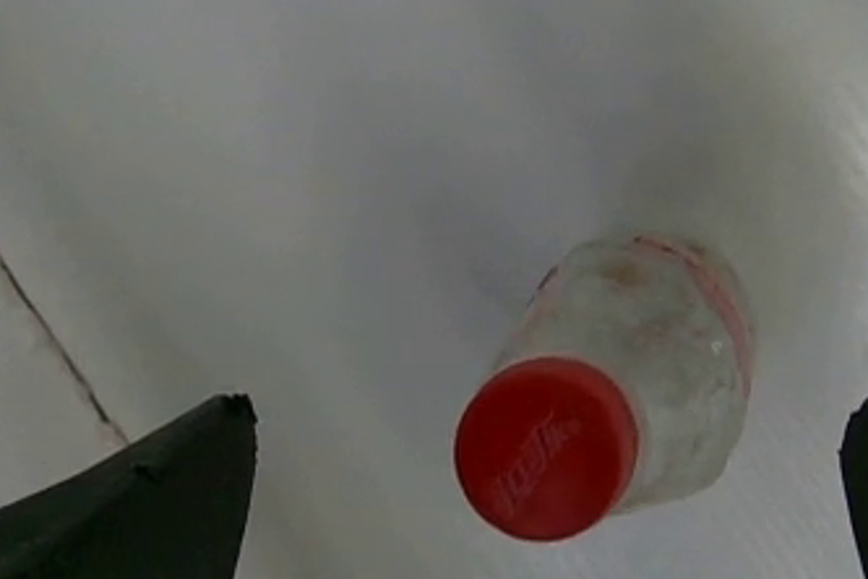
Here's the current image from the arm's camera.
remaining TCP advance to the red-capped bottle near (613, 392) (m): 0.017
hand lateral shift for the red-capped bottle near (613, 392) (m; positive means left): -0.011
